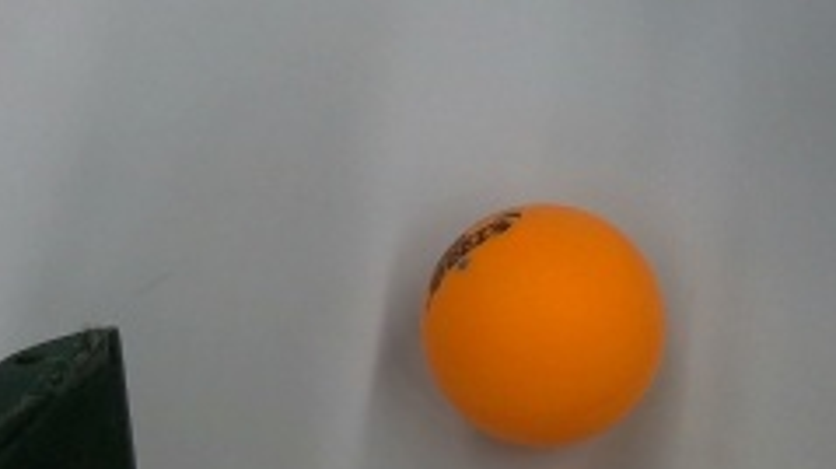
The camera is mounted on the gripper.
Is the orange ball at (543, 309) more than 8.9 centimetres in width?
nope
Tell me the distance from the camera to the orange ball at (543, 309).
About 11.2 centimetres.
